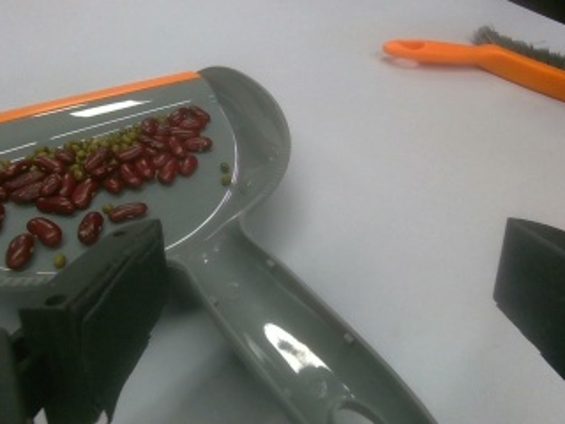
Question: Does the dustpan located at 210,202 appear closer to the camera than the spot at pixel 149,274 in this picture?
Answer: no

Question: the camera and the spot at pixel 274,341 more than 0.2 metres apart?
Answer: no

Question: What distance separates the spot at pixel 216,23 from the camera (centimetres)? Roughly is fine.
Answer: 32 centimetres

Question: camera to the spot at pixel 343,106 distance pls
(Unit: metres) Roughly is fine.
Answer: 0.27 metres

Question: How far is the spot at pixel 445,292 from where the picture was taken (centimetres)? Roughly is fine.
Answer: 17 centimetres

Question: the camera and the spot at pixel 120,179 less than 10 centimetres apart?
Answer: no

